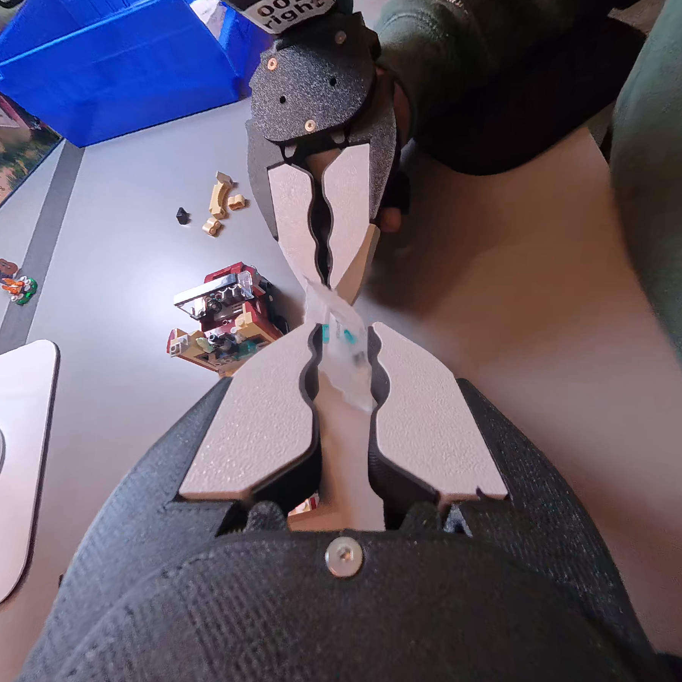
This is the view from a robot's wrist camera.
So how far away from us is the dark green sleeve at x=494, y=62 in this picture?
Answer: Looks like 24.2 cm.
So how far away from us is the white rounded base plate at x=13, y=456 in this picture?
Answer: Looks like 27.6 cm.
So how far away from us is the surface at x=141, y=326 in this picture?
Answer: Looks like 29.6 cm.
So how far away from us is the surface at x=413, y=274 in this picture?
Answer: Looks like 23.8 cm.
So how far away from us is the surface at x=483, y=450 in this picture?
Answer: Looks like 7.1 cm.
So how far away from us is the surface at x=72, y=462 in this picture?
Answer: Looks like 26.0 cm.
